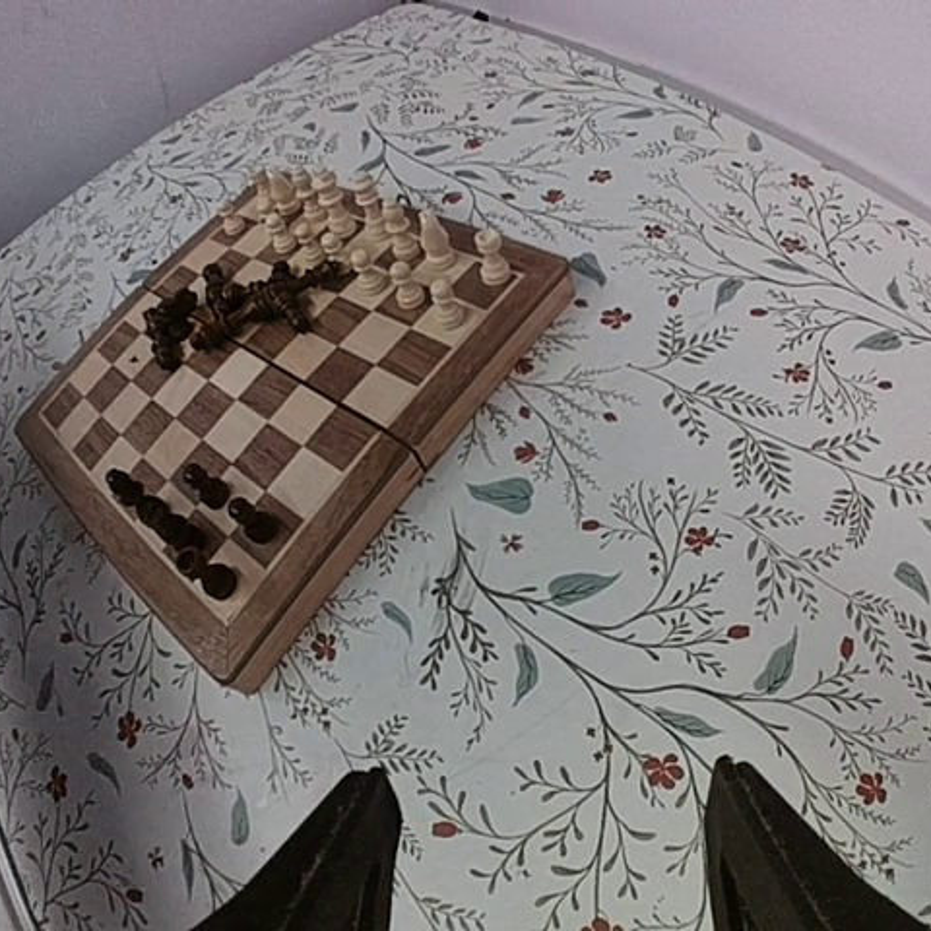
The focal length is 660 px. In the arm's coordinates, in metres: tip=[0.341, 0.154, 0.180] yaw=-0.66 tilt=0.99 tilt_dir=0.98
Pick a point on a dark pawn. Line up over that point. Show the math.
Dark pawn: pixel (260, 528)
Where the gripper would land: (591, 811)
Error right in the picture: about -0.147 m
Error up in the picture: about 0.123 m
Picture right, in the arm's axes = (cos(yaw), sin(yaw)) = (cos(-0.66), sin(-0.66)) = (0.790, -0.613)
Picture up, in the arm's axes = (-sin(yaw), cos(yaw)) = (0.613, 0.790)
Move = error right * picture right + error up * picture up = -0.147 * (0.790, -0.613) + 0.123 * (0.613, 0.790) = (-0.041, 0.187) m
New position = tip + move = (0.341, 0.154) + (-0.041, 0.187) = (0.300, 0.341) m
Length of the move = sqrt((-0.041)^2 + 0.187^2) = 0.191 m
Already lined up (within 0.02 m)? 0.191 >= 0.02, so no
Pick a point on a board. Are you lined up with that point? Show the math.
Board: pixel (322, 425)
Where the gripper would land: (591, 811)
Error right in the picture: about -0.126 m
Error up in the picture: about 0.183 m
Picture right, in the arm's axes = (cos(yaw), sin(yaw)) = (cos(-0.66), sin(-0.66)) = (0.790, -0.613)
Picture up, in the arm's axes = (-sin(yaw), cos(yaw)) = (0.613, 0.790)
Move = error right * picture right + error up * picture up = -0.126 * (0.790, -0.613) + 0.183 * (0.613, 0.790) = (0.013, 0.222) m
New position = tip + move = (0.341, 0.154) + (0.013, 0.222) = (0.354, 0.376) m
Length of the move = sqrt(0.013^2 + 0.222^2) = 0.222 m
Lined up (within 0.02 m)? 0.222 >= 0.02, so no
